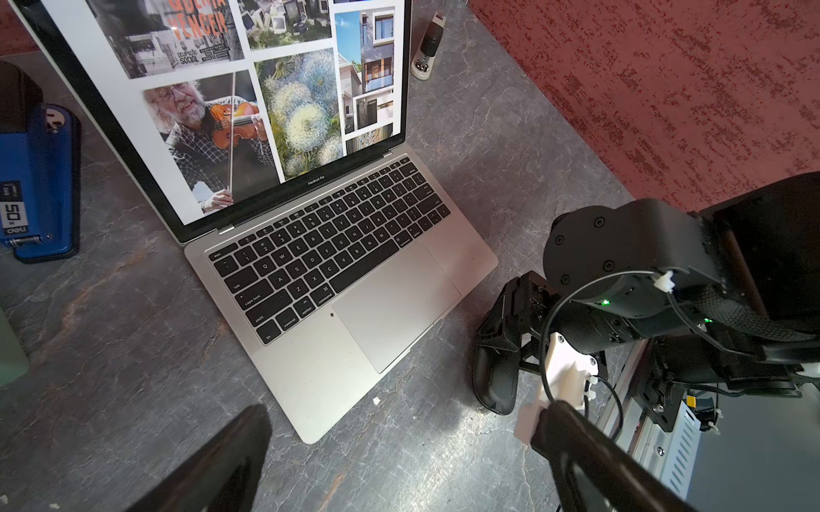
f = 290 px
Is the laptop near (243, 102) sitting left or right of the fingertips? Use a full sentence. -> In this image, the laptop near (243, 102) sits on the gripper's left.
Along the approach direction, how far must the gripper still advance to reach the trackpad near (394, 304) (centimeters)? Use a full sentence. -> For the fingertips to be even with the trackpad near (394, 304), the arm must advance 20.6 centimeters.
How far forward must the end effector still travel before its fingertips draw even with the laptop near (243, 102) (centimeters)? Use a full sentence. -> Ignoring sideways offset, the laptop near (243, 102) is ahead of the fingertips along the gripper's pointing direction by 21.7 centimeters.
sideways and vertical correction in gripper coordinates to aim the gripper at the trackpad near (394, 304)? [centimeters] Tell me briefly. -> You'd move 1.4 centimeters left and 10.8 centimeters down.
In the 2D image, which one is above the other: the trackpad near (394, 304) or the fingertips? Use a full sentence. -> In the 2D image, the trackpad near (394, 304) is above the fingertips.
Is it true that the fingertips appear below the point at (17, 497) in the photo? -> No.
